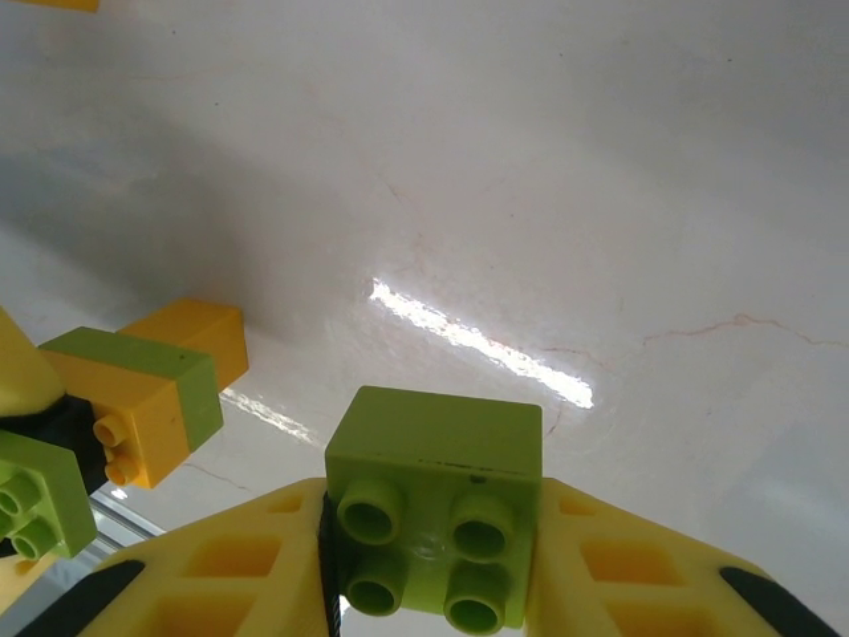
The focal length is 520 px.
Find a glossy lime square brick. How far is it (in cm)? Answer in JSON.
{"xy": [45, 514], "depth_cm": 13.7}
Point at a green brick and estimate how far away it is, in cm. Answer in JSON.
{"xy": [434, 477], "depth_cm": 7.3}
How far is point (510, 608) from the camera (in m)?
0.079
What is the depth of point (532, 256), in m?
0.176
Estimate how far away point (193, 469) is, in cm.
28.2
